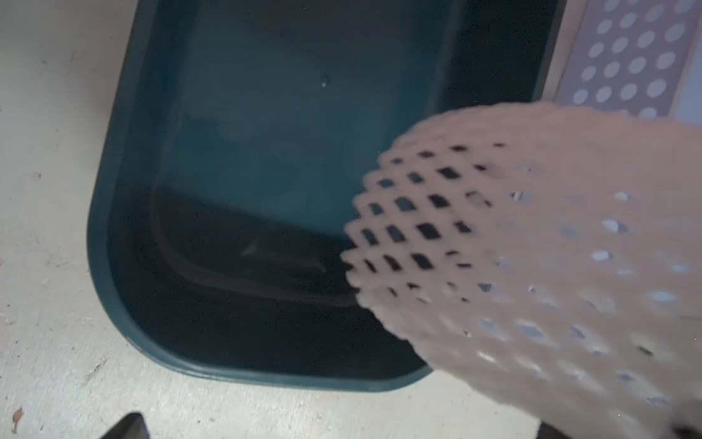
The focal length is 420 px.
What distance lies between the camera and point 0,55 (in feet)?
0.529

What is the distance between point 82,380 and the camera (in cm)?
19.3

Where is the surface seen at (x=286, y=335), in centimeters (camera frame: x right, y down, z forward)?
(-2.9, 4.8, 19.1)

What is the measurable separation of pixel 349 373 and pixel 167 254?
0.095 meters

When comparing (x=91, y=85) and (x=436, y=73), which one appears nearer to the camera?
(x=91, y=85)

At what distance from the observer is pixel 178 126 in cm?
18.8

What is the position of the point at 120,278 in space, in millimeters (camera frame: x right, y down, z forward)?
(-78, 18, 141)

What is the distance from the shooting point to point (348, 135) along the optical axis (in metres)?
0.223

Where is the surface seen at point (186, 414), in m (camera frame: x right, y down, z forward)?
(-0.083, 0.092, 0.215)

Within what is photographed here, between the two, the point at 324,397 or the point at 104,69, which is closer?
the point at 104,69

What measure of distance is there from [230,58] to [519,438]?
31.1cm

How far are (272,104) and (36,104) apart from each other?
9.8cm

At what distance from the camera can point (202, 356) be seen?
5.90 inches

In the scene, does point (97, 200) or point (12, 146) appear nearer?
point (97, 200)

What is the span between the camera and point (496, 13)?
219 mm

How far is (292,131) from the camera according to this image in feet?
0.688

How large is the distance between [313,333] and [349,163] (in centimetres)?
8.4

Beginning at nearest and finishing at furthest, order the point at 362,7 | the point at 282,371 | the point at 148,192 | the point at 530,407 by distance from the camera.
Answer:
1. the point at 530,407
2. the point at 282,371
3. the point at 148,192
4. the point at 362,7

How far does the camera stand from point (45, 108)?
17.0 cm

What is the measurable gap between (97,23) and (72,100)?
0.106 ft

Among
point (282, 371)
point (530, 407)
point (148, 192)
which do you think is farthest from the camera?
point (148, 192)

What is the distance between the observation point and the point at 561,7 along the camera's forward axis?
19.2cm

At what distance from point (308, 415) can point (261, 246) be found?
0.099m
